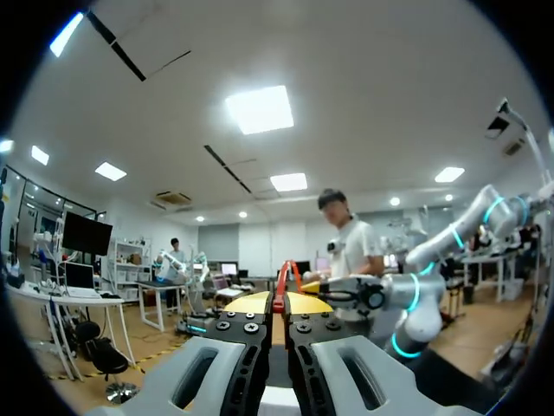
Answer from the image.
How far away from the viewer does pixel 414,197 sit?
About 12.9 feet
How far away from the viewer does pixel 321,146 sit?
About 7.7 feet
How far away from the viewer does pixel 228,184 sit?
About 11.0 feet
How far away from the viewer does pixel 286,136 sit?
About 7.0 feet
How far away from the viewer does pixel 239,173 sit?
About 9.9 feet
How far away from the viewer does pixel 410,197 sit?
About 12.9 feet
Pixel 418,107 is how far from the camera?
About 4.6 feet
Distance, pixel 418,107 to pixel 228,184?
About 10.8 feet
